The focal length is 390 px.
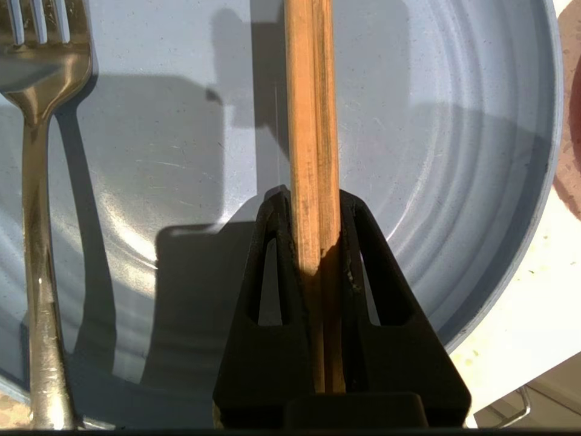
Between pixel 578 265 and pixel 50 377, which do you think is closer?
pixel 50 377

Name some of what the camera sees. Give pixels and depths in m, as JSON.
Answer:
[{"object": "light blue plate", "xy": [436, 151], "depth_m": 0.137}, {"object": "silver fork", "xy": [38, 182], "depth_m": 0.110}]

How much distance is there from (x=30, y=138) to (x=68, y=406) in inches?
2.96

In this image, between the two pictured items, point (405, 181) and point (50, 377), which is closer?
point (50, 377)

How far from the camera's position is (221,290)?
0.129 metres

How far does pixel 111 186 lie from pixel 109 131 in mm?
17

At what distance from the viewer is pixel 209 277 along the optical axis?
0.129m

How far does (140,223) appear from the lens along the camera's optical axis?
0.411 ft

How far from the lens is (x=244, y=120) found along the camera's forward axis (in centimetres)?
13.0

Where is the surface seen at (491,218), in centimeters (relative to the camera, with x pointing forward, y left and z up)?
(12.9, -6.4, 0.0)

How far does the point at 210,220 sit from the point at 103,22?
72 mm

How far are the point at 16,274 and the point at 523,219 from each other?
153 mm

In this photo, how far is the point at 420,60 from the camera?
13.8 cm

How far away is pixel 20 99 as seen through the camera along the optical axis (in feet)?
0.371

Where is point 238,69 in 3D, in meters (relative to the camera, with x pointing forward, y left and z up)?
(0.130, 0.017, 0.049)

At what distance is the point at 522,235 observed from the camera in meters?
0.121

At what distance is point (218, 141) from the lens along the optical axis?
0.423 feet
